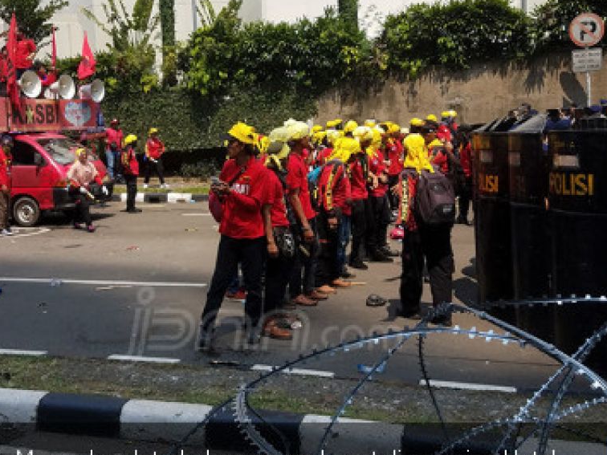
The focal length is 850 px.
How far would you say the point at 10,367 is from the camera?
6.65 m

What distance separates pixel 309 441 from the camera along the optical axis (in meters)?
5.27

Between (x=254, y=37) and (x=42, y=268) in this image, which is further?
(x=254, y=37)

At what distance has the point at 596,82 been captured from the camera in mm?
20610

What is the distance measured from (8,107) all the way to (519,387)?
1333 centimetres

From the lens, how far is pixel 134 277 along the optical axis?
35.6 feet

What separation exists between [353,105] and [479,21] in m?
4.06

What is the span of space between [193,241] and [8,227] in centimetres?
410

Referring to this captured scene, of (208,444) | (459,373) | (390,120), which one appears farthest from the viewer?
(390,120)

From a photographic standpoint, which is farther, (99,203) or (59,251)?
(99,203)

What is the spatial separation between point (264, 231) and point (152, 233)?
8.27 m

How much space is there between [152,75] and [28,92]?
25.9 feet

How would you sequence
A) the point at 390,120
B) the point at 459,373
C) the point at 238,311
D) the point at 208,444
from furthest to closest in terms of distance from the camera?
the point at 390,120
the point at 238,311
the point at 459,373
the point at 208,444

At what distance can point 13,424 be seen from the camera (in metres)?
5.73

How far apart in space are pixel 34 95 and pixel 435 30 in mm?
10283

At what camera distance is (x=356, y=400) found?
226 inches

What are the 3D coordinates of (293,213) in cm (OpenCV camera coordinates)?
(-10, -14, 860)

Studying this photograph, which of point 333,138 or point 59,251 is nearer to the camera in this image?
point 333,138

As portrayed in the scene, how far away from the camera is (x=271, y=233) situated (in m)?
7.27

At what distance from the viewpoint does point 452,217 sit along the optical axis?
7620mm

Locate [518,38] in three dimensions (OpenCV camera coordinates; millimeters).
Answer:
(5286, -4674, 21139)

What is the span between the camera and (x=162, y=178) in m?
22.8

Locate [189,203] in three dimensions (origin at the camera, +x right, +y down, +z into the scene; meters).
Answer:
(-2.72, -0.57, 20.13)
